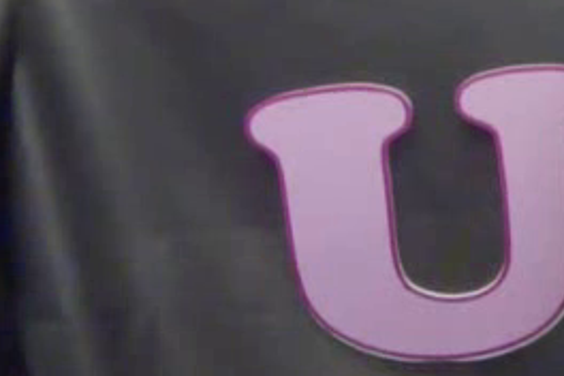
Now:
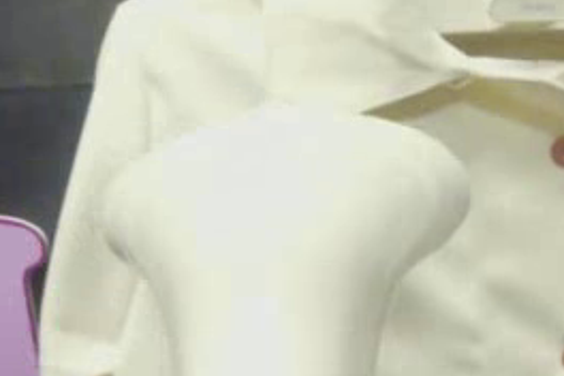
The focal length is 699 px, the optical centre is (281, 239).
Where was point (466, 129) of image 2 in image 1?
out of view
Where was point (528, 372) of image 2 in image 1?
out of view
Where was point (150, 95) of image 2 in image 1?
out of view
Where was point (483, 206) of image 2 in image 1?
out of view
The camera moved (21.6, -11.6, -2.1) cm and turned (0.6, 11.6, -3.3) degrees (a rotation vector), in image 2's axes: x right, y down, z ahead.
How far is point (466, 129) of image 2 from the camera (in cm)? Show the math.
Match in image 1: out of view, so can't triangulate
Estimated depth ≈ 27.8 cm
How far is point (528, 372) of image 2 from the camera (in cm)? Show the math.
Match in image 1: out of view, so can't triangulate
Estimated depth ≈ 27.9 cm
